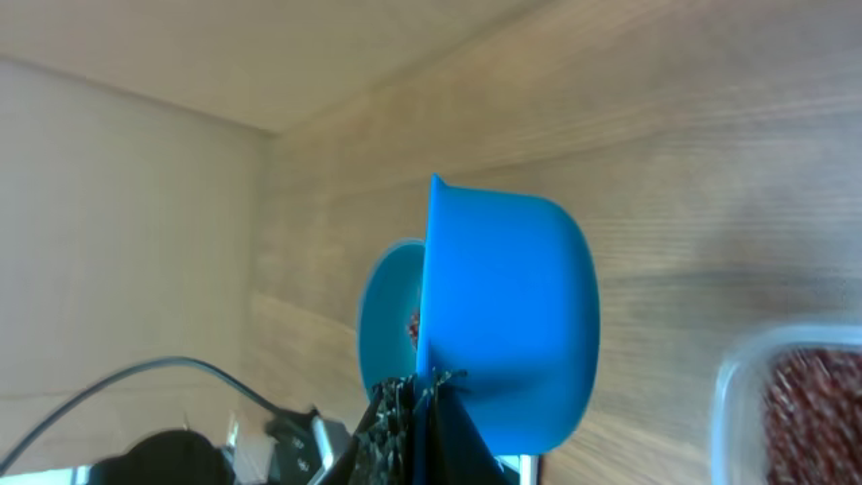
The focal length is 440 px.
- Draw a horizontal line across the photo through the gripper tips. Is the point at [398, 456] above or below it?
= below
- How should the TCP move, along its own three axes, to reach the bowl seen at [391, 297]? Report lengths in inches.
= left: 1.5, down: 6.4, forward: 12.0
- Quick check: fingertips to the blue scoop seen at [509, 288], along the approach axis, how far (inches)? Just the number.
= 0.6
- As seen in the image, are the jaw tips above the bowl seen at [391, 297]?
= no
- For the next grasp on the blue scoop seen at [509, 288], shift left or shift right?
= right
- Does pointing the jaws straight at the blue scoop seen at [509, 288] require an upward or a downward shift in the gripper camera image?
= up
